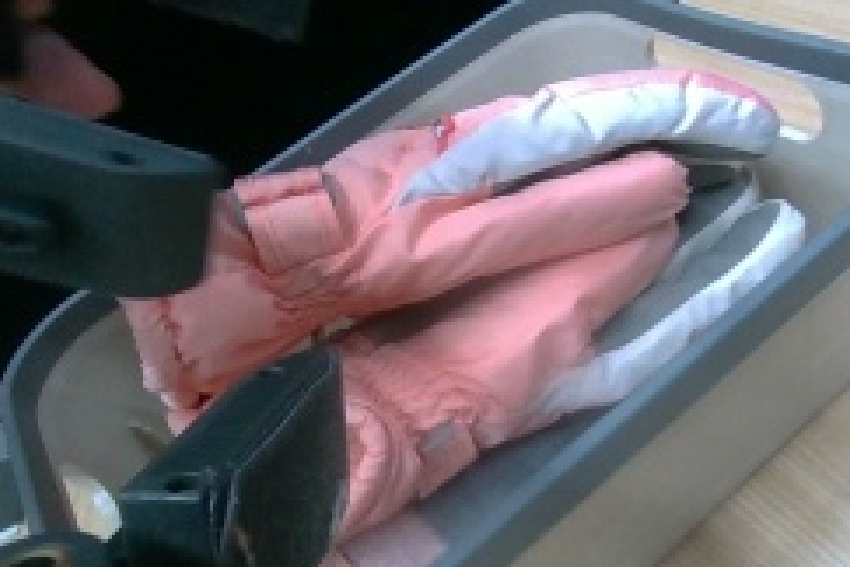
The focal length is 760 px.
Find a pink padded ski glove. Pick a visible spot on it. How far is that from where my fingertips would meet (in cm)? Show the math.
Where the fingertips would meet: at (594, 407), depth: about 11.2 cm
Pink padded ski glove: at (348, 239), depth: about 19.5 cm
Forward = object depth - fingertip depth = 19.5 - 11.2 = 8.3 cm
Right of the fingertips: about -5.6 cm
Down from the fingertips: about -3.8 cm
Straight-line distance = sqrt(forward^2 + right^2 + down^2) = sqrt(8.3^2 + (-5.6)^2 + (-3.8)^2) = 10.7 cm
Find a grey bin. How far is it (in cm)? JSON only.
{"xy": [557, 519], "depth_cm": 17.0}
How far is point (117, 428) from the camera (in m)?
0.285
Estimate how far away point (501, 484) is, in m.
0.268
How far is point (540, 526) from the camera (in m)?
0.167
